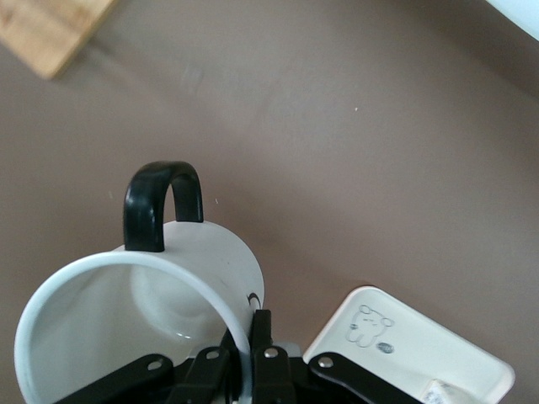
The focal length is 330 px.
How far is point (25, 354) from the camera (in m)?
0.14
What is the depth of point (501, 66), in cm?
41.9
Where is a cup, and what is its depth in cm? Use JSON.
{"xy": [165, 294], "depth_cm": 20.6}
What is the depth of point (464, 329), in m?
0.50
